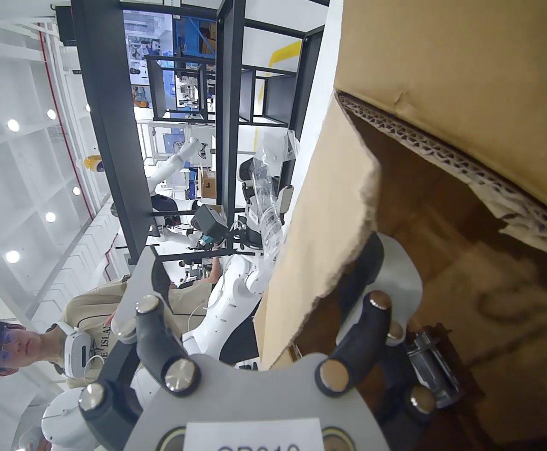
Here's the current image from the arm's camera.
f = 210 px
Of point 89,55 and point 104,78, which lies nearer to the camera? Point 89,55 sits closer.
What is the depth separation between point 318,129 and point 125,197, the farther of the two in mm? by 194 millimeters
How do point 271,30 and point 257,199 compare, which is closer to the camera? Point 257,199 is closest.
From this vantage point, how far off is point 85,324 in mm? Depth: 708 millimeters.
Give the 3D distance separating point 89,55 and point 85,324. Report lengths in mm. Roughly 812 millimeters in a straight line.
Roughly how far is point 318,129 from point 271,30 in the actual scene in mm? Around 634 millimeters.
